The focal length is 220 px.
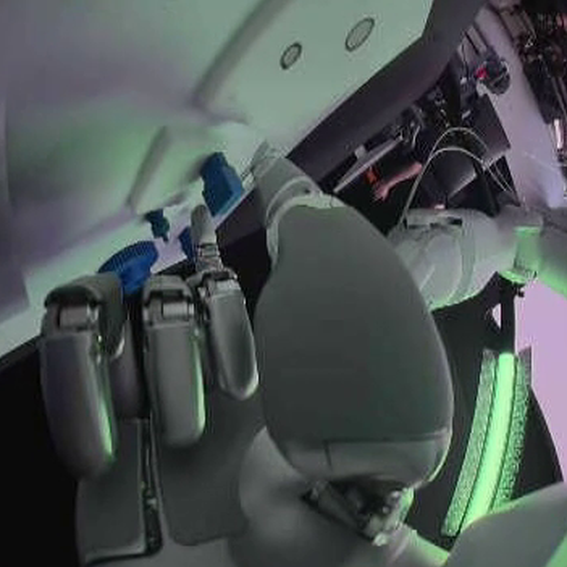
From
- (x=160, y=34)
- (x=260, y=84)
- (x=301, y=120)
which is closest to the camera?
(x=160, y=34)

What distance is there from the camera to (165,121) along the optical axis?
75 mm

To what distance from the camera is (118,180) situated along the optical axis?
0.082 meters

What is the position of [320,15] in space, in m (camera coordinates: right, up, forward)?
(0.019, 0.089, 0.063)

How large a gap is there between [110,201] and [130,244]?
0.070 meters

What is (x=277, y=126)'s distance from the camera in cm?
14.3

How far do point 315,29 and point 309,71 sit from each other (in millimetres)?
30

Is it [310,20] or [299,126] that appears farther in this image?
[299,126]

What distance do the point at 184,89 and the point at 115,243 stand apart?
112 mm

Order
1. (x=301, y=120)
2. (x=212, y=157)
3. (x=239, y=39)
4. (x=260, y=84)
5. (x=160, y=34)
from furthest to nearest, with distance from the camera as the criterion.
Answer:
(x=301, y=120) → (x=212, y=157) → (x=260, y=84) → (x=239, y=39) → (x=160, y=34)

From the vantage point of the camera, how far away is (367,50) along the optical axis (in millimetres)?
111

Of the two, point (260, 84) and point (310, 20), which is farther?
point (260, 84)

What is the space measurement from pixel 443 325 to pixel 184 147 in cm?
264.9

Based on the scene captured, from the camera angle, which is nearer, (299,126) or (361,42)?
(361,42)

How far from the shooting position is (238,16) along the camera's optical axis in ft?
0.173

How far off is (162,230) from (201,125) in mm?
74

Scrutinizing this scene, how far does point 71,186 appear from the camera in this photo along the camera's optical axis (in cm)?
5.9

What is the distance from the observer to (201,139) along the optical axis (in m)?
0.098

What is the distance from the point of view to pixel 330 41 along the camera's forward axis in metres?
0.082

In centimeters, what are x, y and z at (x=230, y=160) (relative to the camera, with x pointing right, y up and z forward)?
(-3.6, 6.7, 13.5)

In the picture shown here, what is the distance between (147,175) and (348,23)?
121 millimetres

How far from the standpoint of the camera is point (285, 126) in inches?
5.96

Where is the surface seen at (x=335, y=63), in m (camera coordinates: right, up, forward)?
(0.035, 0.108, 0.106)
